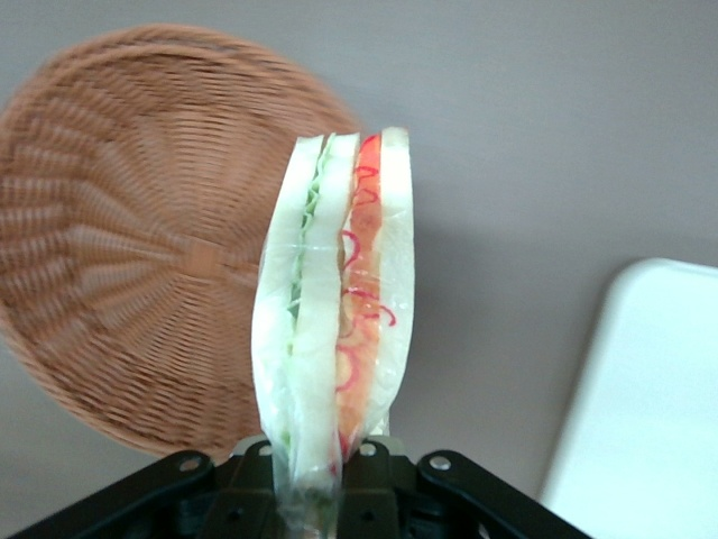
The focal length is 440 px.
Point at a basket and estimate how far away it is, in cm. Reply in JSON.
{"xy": [146, 145], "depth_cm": 31.1}
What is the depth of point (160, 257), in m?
0.33
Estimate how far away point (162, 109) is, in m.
0.30
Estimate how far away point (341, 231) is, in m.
0.13
